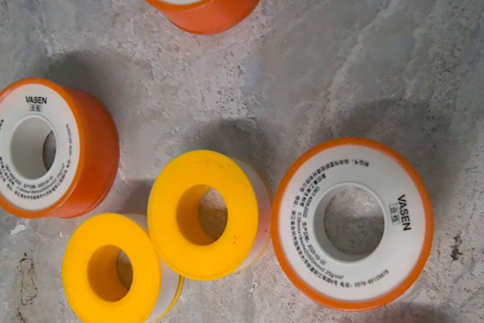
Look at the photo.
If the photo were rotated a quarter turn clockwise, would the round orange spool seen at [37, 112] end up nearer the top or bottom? top
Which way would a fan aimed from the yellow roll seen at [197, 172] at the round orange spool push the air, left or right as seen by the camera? left
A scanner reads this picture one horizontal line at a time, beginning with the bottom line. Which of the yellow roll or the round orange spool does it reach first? the yellow roll
